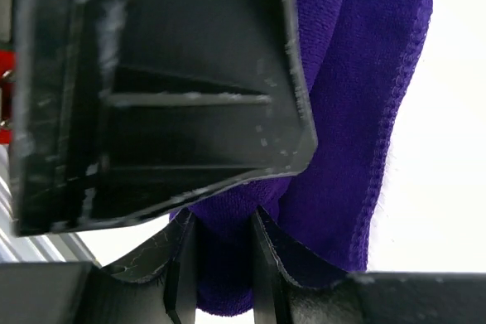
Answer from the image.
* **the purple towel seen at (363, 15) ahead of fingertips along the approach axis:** 1.9in
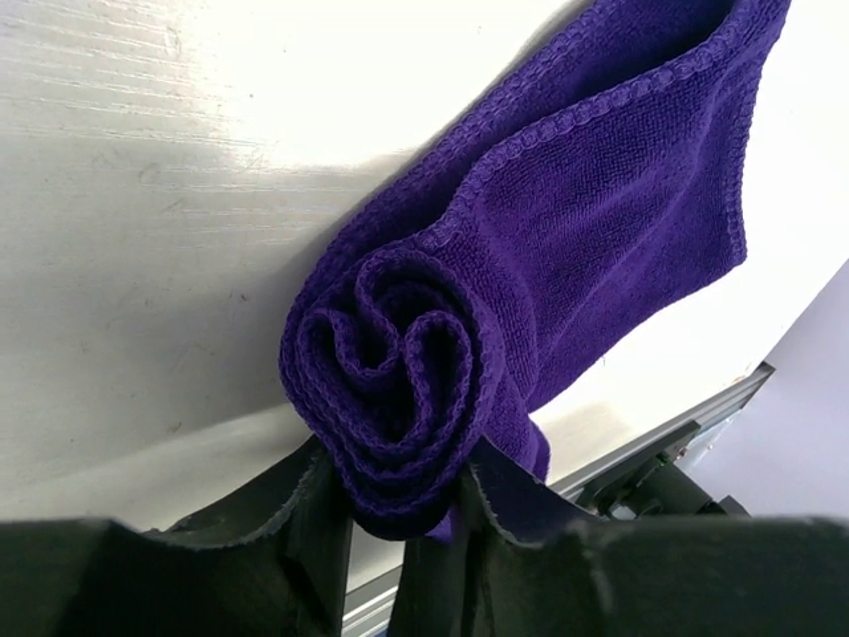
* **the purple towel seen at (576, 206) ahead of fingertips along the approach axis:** 1.6in
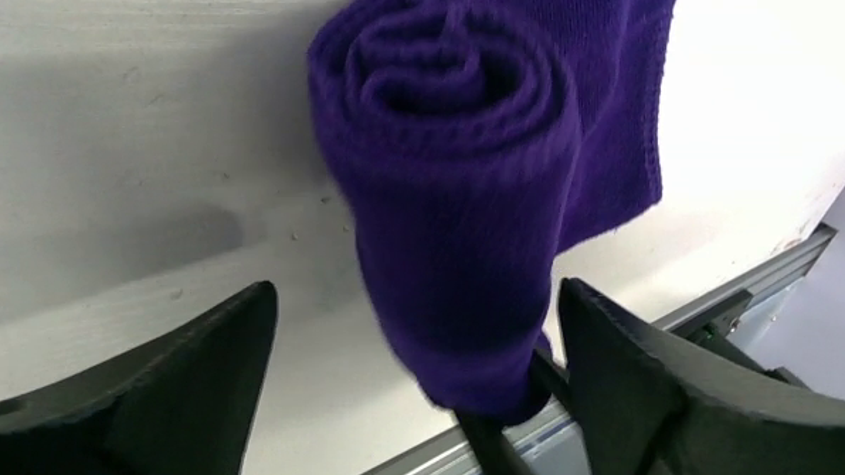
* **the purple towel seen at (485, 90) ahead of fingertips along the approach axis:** 0.8in
